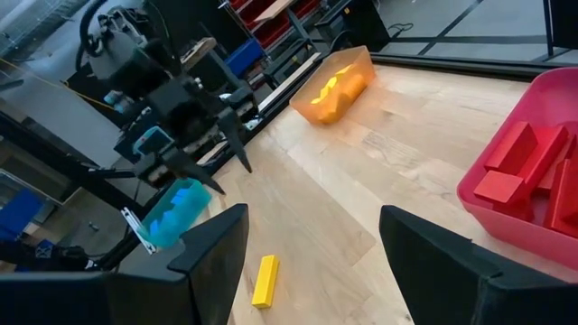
Measured from the camera, the spot at (x=298, y=63) is 2.47 metres away.
Looking at the spot at (x=28, y=23) and the spot at (x=78, y=202), what sits nearer the lens is the spot at (x=28, y=23).
The spot at (x=293, y=178) and the spot at (x=191, y=215) are 0.31 metres apart.
A straight line from the spot at (x=250, y=56) to the spot at (x=28, y=23) would be 3.00 metres long.
The distance from the camera to the spot at (x=191, y=215) comes out to 0.73 metres.
